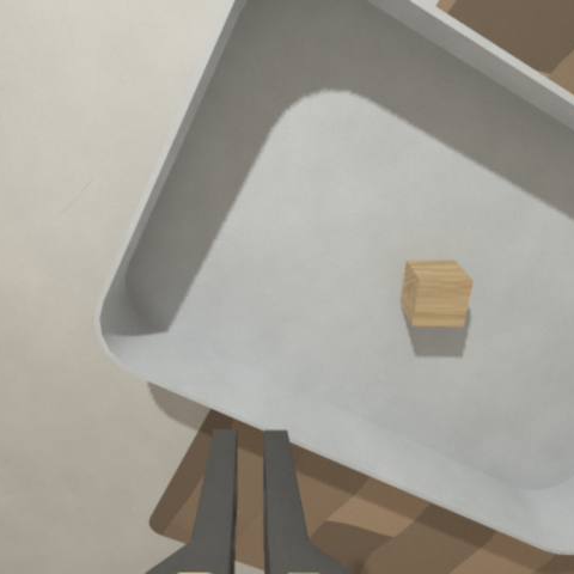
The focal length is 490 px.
(1) Is the tray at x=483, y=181 within 4.1 cm of the gripper's line of approach? (yes/no)
Solution: no
(2) Quick one: lateral offset from the jaws to the block? (in cm) Tell me briefly.
Solution: Looks like 7.3 cm right.
(3) How far ahead, along the approach direction, is the block from the gripper fingers? (in cm) Tell me briefly.
Solution: 9.0 cm.
(4) Align with the point at x=440, y=372: left or right? Tell me briefly.
Solution: The point at x=440, y=372? right.
(5) How much does the wrist need to advance for the fingertips to be even with the tray? (in cm) Tell me briefly.
Solution: 11.0 cm forward.
